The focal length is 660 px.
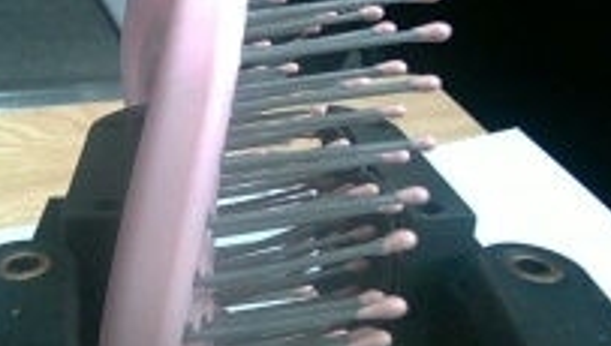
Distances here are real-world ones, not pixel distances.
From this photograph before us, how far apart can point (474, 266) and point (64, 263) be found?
4.7 cm

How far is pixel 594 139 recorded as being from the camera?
3.644 feet

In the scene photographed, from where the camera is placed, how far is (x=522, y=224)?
1.572 feet

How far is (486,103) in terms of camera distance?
126.0cm

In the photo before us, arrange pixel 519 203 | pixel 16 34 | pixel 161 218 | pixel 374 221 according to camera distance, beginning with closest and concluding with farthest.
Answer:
pixel 161 218 < pixel 374 221 < pixel 519 203 < pixel 16 34

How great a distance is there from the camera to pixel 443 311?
0.088 m

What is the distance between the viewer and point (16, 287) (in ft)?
0.219

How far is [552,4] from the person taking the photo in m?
1.145

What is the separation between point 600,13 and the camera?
1.088 metres

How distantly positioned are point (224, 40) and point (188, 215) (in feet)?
0.063

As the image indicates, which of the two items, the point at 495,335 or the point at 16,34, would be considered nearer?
the point at 495,335

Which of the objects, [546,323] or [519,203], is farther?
[519,203]

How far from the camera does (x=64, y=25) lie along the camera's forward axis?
4.681ft

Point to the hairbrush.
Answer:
[182,203]

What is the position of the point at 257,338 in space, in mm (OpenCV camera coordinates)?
(-6, 20, 81)

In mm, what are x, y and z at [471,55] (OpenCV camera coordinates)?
(295, -217, 1271)

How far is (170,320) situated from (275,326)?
0.019m

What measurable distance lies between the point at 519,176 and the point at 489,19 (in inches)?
30.64
